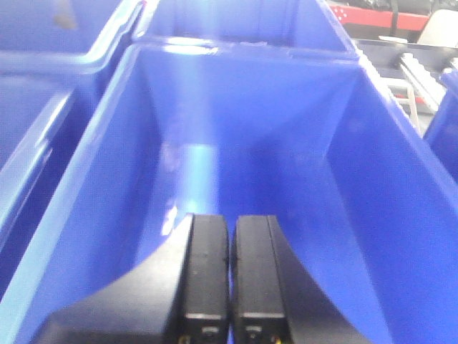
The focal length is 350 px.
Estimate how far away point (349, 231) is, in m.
0.482
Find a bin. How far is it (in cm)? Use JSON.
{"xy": [305, 24], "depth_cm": 77.8}
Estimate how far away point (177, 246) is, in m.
0.099
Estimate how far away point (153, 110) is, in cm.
55.2
